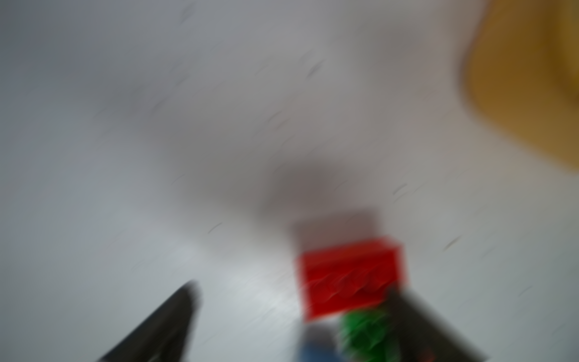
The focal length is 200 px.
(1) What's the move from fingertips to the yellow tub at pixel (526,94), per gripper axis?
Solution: 0.133 metres right, 0.075 metres up, 0.056 metres forward.
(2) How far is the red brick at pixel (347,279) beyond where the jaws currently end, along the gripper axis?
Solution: ~0.025 metres.
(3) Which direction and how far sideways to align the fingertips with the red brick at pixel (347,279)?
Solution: 0.038 metres right.
